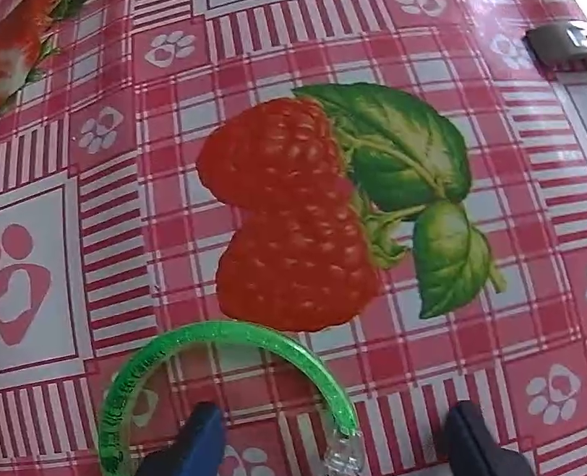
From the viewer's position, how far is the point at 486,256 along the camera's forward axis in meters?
0.125

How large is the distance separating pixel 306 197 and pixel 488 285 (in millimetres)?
61

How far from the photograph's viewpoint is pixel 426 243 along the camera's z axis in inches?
5.04

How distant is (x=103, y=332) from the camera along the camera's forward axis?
131mm

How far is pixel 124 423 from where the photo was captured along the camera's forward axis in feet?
0.383

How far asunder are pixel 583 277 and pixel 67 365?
0.171m

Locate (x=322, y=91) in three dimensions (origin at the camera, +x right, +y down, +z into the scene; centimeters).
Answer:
(0.9, -5.0, 14.5)

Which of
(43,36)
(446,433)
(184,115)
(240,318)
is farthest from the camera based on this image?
(43,36)

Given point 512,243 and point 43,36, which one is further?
point 43,36

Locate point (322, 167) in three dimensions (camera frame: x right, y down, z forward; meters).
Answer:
(0.009, -0.022, 0.137)

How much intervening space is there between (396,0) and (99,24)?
0.412 ft

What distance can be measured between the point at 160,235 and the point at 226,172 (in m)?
0.029

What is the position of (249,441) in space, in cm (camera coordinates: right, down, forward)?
(-1.3, 5.8, 11.7)

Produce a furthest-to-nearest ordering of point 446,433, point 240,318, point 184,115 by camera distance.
point 184,115 → point 240,318 → point 446,433

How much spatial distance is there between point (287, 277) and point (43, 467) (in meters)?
0.108

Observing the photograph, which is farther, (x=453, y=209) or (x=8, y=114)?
(x=8, y=114)

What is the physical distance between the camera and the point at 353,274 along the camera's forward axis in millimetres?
127

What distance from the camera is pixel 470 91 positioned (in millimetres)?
141

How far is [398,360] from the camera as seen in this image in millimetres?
120

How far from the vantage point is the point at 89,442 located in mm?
122

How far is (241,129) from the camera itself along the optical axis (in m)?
0.144

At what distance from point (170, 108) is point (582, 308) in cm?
15.3

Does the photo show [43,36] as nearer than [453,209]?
No
